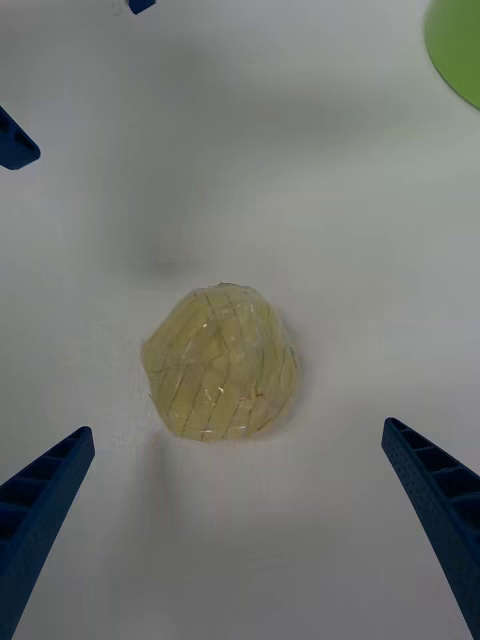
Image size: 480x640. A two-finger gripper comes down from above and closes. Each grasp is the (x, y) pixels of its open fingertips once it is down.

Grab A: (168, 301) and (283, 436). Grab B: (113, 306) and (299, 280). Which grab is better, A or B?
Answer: A

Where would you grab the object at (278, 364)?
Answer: [[119, 383], [316, 350]]

